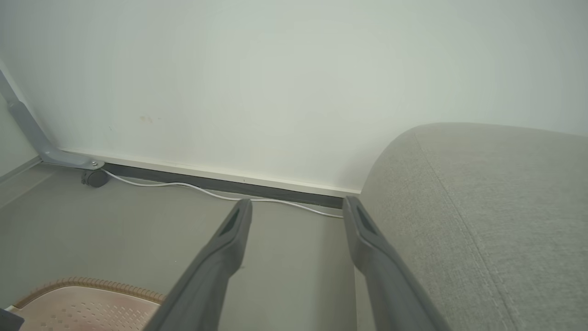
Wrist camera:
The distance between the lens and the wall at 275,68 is 46.9 centimetres.
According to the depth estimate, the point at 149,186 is 70.3 centimetres from the camera.
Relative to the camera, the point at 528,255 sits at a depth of 14.3 centimetres.
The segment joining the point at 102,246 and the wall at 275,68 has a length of 56.9 centimetres.
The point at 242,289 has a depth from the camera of 46.4 centimetres.
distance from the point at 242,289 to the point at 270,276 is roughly 6.5 centimetres
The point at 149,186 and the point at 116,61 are 35.2 centimetres apart.
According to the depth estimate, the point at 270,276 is 49.3 centimetres from the camera.
